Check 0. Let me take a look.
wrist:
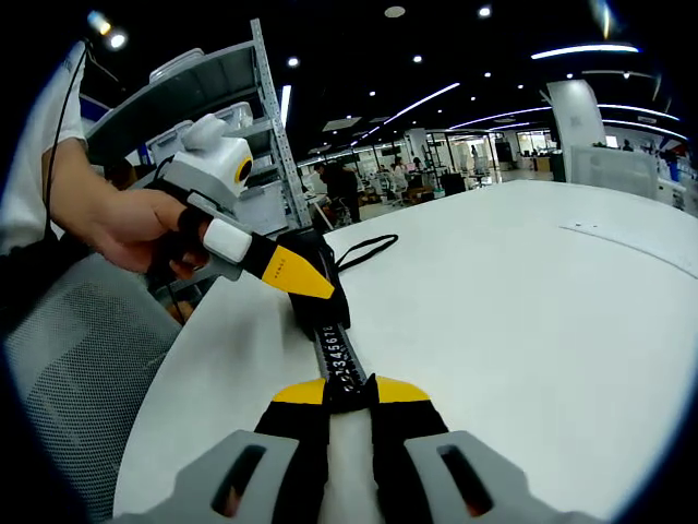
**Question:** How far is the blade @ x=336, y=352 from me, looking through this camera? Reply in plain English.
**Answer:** About 0.146 m from the camera.

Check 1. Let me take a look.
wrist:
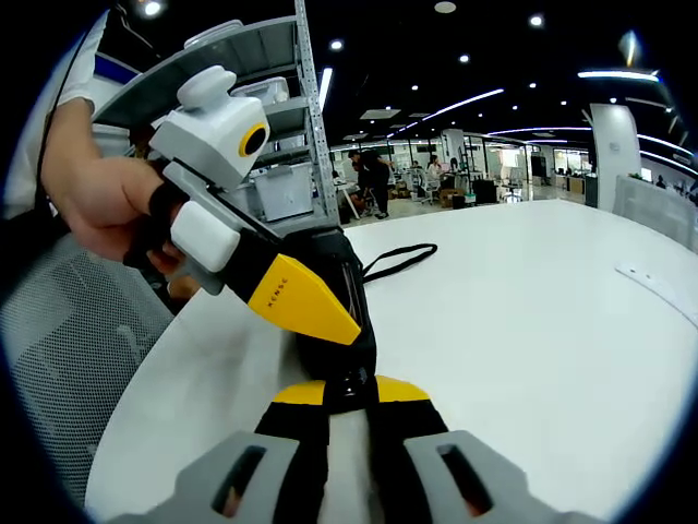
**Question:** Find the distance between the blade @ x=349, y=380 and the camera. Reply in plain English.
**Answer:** The blade @ x=349, y=380 sits about 0.111 m away.

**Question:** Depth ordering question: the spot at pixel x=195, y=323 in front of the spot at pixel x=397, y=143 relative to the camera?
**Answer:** Yep.

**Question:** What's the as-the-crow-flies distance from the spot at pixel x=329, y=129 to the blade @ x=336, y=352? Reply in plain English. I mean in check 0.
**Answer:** Around 5.817 m, point to point.

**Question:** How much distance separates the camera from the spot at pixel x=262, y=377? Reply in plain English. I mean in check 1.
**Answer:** I'd estimate 0.139 m.

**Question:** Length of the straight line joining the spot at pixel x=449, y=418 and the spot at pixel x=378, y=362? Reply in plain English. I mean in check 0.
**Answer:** Roughly 0.062 m in a straight line.

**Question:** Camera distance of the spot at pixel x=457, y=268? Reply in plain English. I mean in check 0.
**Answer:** The spot at pixel x=457, y=268 sits about 0.230 m away.

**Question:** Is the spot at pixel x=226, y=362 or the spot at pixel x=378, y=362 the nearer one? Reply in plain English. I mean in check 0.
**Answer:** That's the spot at pixel x=378, y=362.

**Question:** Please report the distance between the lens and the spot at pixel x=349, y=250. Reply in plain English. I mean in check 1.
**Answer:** Its depth is about 0.127 m.

